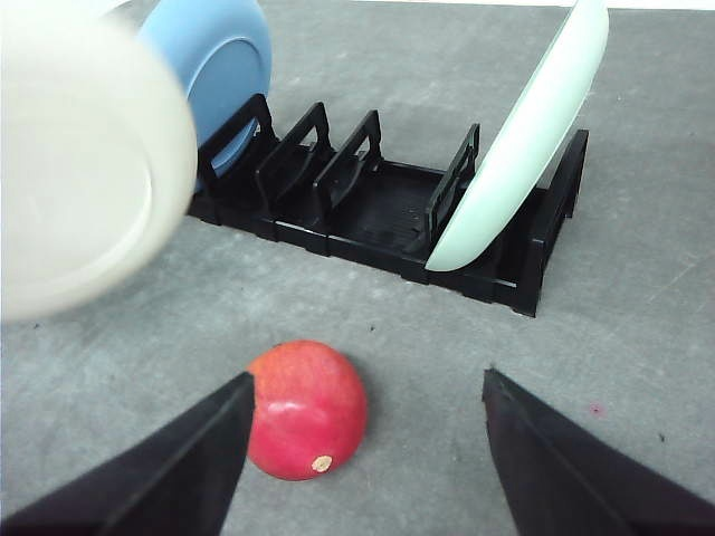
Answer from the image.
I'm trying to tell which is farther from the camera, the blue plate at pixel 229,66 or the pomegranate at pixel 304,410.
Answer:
The blue plate
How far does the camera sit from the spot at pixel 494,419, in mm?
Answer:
113 mm
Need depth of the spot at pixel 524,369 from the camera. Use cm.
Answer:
33.9 cm
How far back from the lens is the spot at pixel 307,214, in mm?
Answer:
458 mm
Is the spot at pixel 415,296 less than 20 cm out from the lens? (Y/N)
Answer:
N
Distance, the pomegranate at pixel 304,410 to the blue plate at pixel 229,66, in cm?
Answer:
29.4 cm
